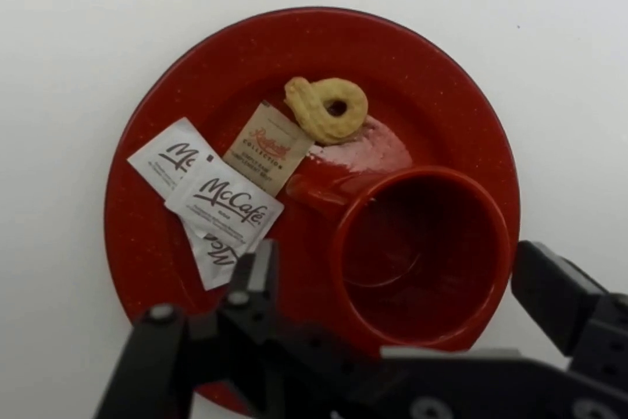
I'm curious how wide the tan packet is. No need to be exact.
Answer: 0.04 m
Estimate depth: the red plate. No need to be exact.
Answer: 0.26 m
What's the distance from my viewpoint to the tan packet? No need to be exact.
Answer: 0.27 m
